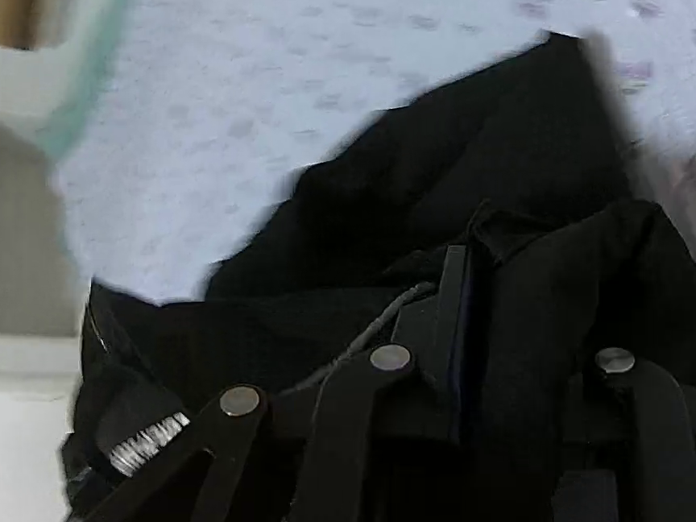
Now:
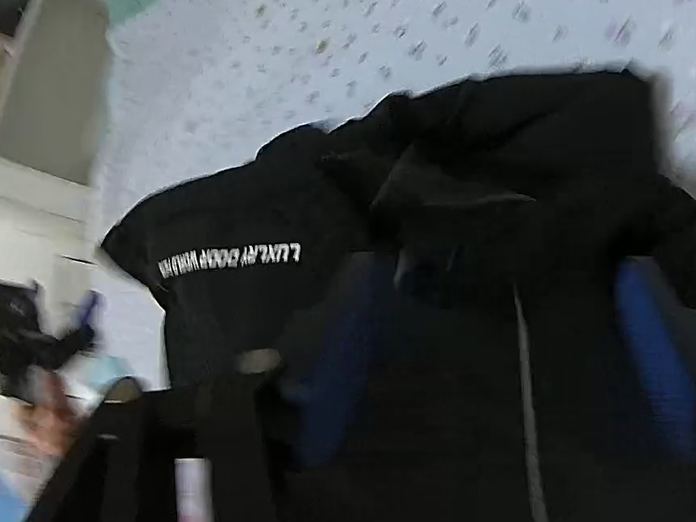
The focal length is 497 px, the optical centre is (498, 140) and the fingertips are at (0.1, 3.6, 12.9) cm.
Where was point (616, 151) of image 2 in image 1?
[566, 135]
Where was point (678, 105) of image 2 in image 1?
[624, 59]
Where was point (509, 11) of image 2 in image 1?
[413, 24]
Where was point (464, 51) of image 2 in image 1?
[380, 83]
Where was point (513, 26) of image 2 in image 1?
[422, 38]
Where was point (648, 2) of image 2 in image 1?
out of view
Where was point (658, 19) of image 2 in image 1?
out of view
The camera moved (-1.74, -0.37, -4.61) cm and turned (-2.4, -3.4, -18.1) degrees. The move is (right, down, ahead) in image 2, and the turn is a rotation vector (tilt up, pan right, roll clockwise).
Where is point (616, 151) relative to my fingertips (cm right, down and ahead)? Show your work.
Same point in image 1: (566, 135)
Lens distortion: too large to triangulate
Estimated depth ≈ 22.7 cm
Right of the camera = (x − centre x) × depth ÷ focal length = (616 − 498) × 22.7 ÷ 497 = 5.4 cm
Down from the camera = (y − centre y) × depth ÷ focal length = (151 − 140) × 22.7 ÷ 497 = 0.5 cm
Offset = (right, down, depth) − fingertips = (5.4, 0.5, 22.7) − (0.1, 3.6, 12.9) = (5.3, -3.1, 9.8) cm
Would the fingertips close on that exact spot? no
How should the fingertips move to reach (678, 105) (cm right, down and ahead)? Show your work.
Same point in image 1: (624, 59)
Lens distortion: too large to triangulate
Estimated depth ≈ 26.7 cm
Right of the camera ≈ 10.2 cm
Down from the camera ≈ -2.0 cm
Offset = (right, down, depth) − fingertips = (10.2, -2.0, 26.7) − (0.1, 3.6, 12.9) = (10.1, -5.6, 13.8) cm
Would the fingertips close on that exact spot? no
